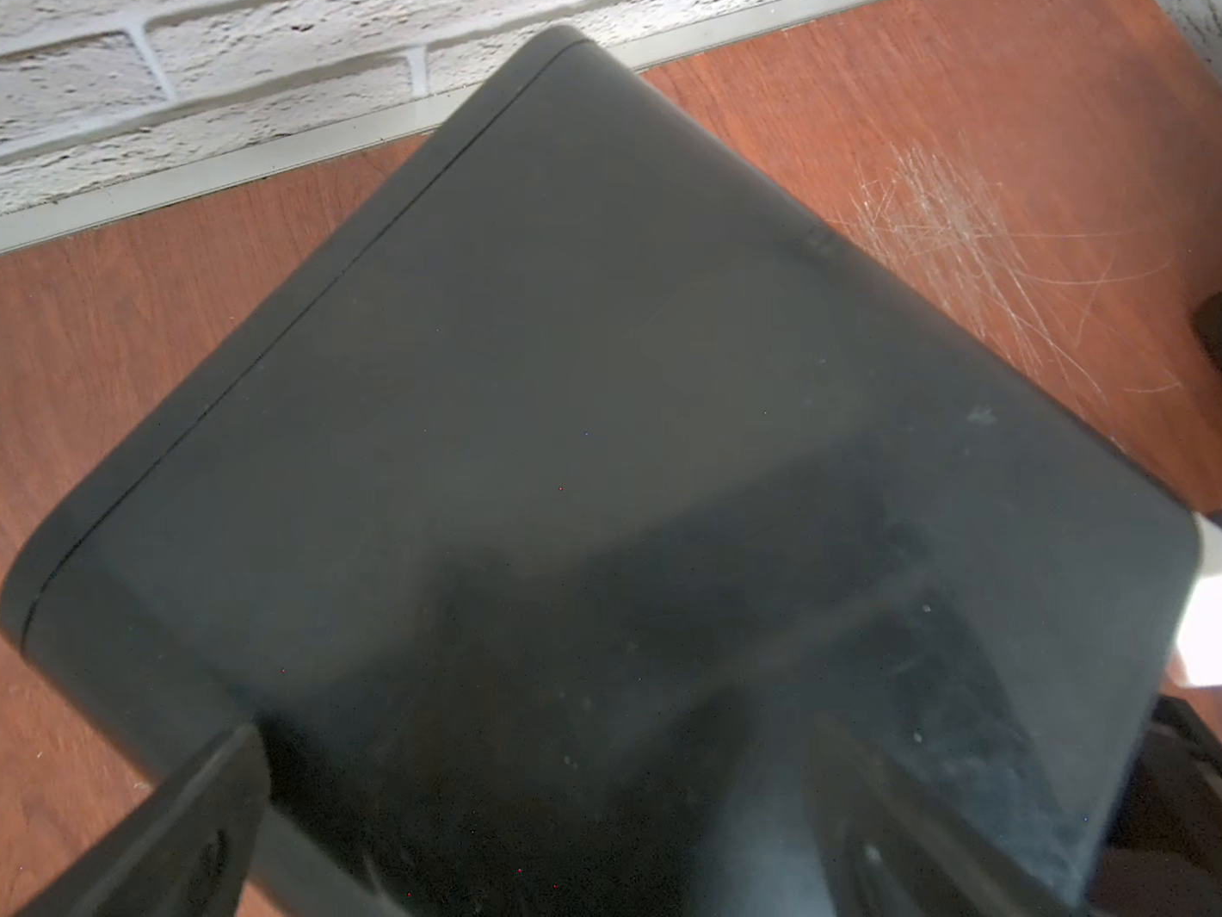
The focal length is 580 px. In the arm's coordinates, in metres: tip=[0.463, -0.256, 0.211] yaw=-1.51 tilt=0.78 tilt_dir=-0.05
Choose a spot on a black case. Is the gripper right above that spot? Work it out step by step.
Black case: at (595, 498)
Going straight down, the gripper lands at: (537, 733)
Error right in the image ≈ 0.011 m
Error up in the image ≈ 0.039 m
Image right, in the arm's axes = (cos(yaw), sin(yaw)) = (cos(-1.51), sin(-1.51)) = (0.061, -0.998)
Image up, in the arm's axes = (-sin(yaw), cos(yaw)) = (0.998, 0.061)
Move = error right × image right + error up × image up = 0.011 × (0.061, -0.998) + 0.039 × (0.998, 0.061) = (0.040, -0.009) m
New position = tip + move = (0.463, -0.256) + (0.040, -0.009) = (0.503, -0.265) m
Length of the move = √(0.040² + (-0.009)²) = 0.041 m
Lined up (within 0.02 m)? 0.041 ≥ 0.02, so no
